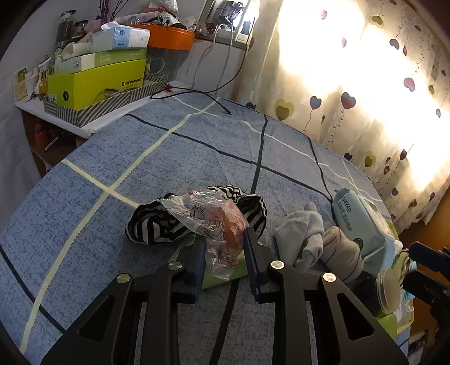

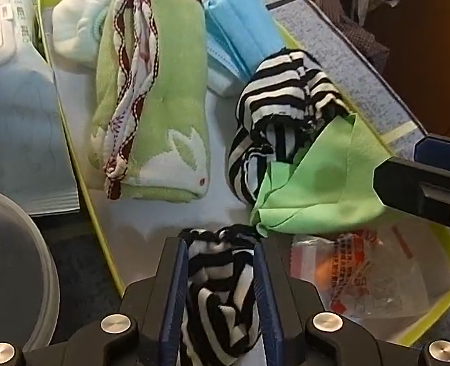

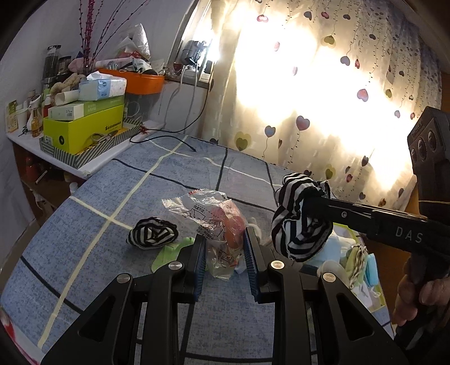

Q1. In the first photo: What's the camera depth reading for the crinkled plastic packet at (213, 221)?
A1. approximately 0.114 metres

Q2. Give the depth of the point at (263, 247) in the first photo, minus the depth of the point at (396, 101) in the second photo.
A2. -0.168 metres

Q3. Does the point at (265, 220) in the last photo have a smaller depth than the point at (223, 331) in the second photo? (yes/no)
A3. no

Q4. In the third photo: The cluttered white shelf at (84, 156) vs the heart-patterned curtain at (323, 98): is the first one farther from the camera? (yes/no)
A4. no

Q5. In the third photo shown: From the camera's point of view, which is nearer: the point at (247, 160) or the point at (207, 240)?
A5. the point at (207, 240)

